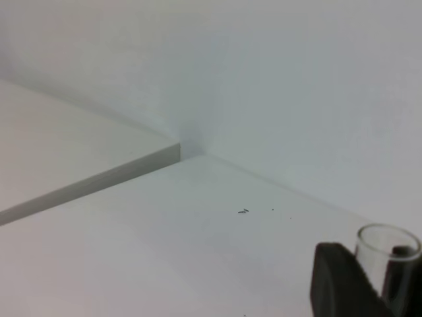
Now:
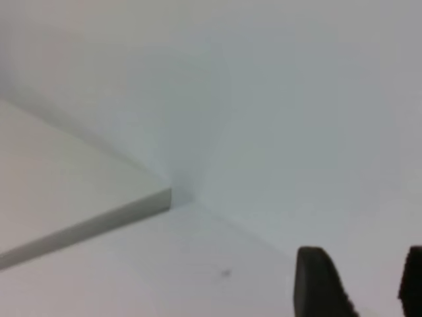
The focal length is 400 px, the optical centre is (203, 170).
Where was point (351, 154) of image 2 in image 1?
[370, 75]
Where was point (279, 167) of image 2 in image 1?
[292, 102]
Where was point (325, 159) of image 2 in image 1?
[341, 85]
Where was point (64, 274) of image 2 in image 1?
[74, 227]
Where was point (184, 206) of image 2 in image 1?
[195, 158]
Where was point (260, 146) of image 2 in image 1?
[270, 82]
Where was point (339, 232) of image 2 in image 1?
[361, 163]
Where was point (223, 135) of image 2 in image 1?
[229, 77]
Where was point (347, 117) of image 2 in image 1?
[363, 34]
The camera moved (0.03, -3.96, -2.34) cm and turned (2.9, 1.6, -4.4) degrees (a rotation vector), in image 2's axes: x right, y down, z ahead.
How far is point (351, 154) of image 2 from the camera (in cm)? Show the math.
Match in image 1: (370, 75)
Lens distortion: small
Corrected for the turn = (370, 75) rotated by (-2.9, -1.6, 4.4) degrees = (361, 109)
Parallax in y = 109 − 154 = -45 px
Pixels from centre = 109 − 170 = -61 px
Depth = (focal length × move down − pixels from centre × move ahead) ÷ parallax = (400 × (-3.96) − (-61) × (-2.34)) ÷ (-45) = (-1584 − 142.74) ÷ (-45) = -1726.74 ÷ (-45) = 38.4 cm
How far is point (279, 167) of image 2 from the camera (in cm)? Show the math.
Match in image 1: (292, 102)
Lens distortion: small
Corrected for the turn = (292, 102) rotated by (-2.9, -1.6, 4.4) degrees = (284, 129)
Parallax in y = 129 − 167 = -38 px
Pixels from centre = 129 − 170 = -41 px
Depth = (focal length × move down − pixels from centre × move ahead) ÷ parallax = (400 × (-3.96) − (-41) × (-2.34)) ÷ (-38) = (-1584 − 95.94) ÷ (-38) = -1679.94 ÷ (-38) = 44.2 cm
